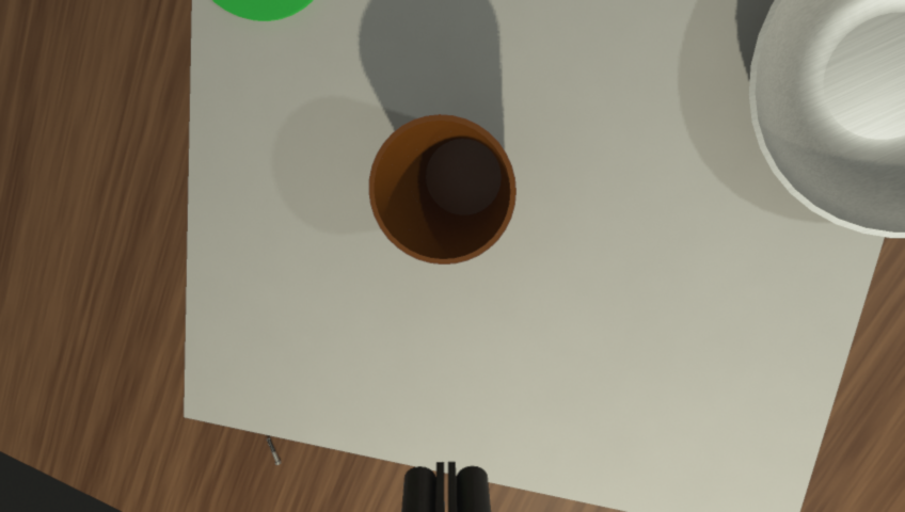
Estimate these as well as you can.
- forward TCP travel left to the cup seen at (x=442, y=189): 28 cm
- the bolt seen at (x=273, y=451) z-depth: 46 cm
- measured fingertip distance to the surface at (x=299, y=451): 36 cm
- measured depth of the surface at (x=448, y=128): 33 cm
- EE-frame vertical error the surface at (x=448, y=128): up: 3 cm
